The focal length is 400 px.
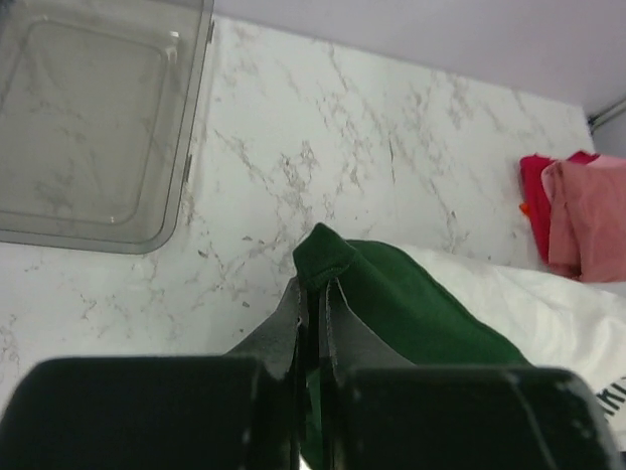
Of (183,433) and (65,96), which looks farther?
(65,96)

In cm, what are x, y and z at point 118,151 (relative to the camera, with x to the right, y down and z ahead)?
(-26.5, -11.4, 53.7)

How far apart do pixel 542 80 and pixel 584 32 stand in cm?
12.2

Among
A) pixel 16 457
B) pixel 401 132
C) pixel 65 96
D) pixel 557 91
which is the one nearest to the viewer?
pixel 16 457

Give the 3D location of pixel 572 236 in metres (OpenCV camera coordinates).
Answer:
(0.436, 0.002, 0.649)

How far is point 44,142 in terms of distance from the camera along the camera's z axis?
512 mm

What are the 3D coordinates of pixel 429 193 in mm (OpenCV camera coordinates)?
(200, -71, 675)

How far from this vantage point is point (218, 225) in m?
0.546

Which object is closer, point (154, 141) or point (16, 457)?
point (16, 457)

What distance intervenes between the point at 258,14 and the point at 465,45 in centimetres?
38.5

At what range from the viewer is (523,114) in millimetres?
824

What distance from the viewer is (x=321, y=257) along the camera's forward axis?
0.134 metres

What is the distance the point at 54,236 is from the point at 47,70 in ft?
0.796

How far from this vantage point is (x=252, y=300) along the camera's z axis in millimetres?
526

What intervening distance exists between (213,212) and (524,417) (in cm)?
54.4

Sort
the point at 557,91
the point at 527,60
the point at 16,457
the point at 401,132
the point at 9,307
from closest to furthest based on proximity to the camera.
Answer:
the point at 16,457 < the point at 9,307 < the point at 401,132 < the point at 527,60 < the point at 557,91

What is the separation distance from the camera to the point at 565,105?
2.881 ft

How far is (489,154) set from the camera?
0.752 metres

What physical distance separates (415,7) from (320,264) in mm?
672

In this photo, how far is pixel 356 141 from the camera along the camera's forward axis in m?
0.666

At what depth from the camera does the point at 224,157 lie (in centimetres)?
58.2

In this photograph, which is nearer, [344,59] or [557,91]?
[344,59]

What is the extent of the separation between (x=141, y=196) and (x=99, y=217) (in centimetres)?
5.8
